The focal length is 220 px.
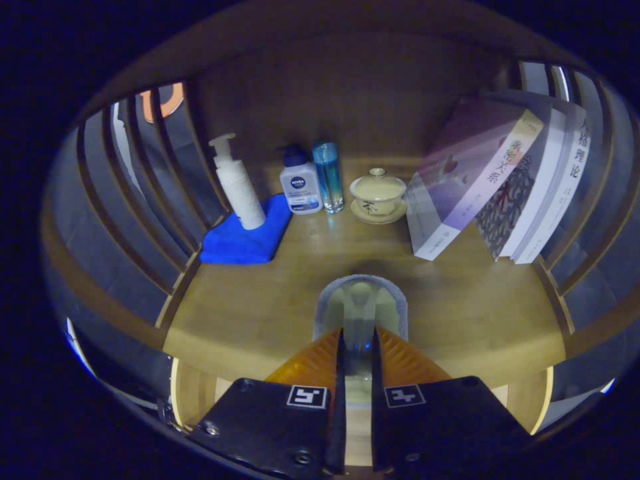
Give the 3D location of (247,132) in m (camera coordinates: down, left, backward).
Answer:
(-0.202, 0.131, -0.300)

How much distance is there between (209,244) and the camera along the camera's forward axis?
0.316 meters

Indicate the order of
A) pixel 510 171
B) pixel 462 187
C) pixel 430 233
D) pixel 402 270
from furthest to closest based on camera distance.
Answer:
1. pixel 402 270
2. pixel 430 233
3. pixel 462 187
4. pixel 510 171

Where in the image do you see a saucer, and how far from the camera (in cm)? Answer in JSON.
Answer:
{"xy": [379, 220], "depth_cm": 30.3}

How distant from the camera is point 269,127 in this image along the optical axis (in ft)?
0.952

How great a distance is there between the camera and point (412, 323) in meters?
0.190

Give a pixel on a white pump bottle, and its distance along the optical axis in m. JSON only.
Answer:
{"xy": [237, 184], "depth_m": 0.300}

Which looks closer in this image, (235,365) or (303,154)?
(235,365)

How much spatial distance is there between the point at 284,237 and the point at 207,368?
0.250m

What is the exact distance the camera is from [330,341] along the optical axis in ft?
0.393

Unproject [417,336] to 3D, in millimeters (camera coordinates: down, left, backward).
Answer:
(111, -92, -178)

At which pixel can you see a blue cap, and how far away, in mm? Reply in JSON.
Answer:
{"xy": [294, 157], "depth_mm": 295}

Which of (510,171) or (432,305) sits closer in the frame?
(510,171)

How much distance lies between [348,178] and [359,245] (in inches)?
5.39

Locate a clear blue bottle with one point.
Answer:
(329, 175)

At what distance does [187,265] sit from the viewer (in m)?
0.300

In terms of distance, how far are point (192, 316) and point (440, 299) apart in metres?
0.324

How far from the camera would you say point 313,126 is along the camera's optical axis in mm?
282

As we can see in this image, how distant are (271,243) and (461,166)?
275 millimetres

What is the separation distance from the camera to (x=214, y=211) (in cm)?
37.9

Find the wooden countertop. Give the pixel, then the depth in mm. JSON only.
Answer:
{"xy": [245, 313], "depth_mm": 241}

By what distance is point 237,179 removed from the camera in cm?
29.4

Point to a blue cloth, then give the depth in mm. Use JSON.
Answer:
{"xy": [245, 240], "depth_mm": 312}
